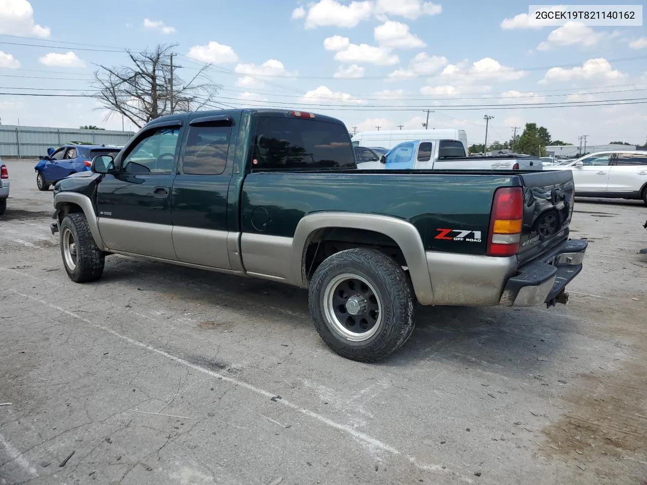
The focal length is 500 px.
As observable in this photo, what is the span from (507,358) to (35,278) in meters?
5.53

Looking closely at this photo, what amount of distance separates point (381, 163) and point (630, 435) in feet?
34.5

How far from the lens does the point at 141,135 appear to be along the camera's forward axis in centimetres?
520

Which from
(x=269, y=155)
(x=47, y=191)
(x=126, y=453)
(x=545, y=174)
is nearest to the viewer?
(x=126, y=453)

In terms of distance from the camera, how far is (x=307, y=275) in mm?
4168

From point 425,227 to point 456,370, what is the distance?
1.11 m

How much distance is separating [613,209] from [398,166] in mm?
6379

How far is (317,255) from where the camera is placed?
4.27 metres

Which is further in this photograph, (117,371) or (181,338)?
(181,338)

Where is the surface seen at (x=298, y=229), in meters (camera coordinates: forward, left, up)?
(3.88, 0.20, 0.10)

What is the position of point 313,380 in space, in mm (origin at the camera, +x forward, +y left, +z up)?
(3447, 68, -953)

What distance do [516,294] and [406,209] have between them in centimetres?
89

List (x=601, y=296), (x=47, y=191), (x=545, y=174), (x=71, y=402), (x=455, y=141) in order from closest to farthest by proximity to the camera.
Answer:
(x=71, y=402) → (x=545, y=174) → (x=601, y=296) → (x=455, y=141) → (x=47, y=191)

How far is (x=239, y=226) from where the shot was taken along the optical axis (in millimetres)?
4250

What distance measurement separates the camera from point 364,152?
56.4ft

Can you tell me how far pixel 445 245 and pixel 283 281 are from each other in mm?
1529

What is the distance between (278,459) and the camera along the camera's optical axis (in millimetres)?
2551

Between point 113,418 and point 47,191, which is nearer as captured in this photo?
point 113,418

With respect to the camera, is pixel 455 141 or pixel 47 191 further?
pixel 47 191

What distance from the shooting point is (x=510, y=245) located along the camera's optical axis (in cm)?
311

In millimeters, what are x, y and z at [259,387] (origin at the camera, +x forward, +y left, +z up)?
(3332, 431, -969)

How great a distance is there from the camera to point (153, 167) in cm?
505

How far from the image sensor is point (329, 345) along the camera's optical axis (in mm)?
3873
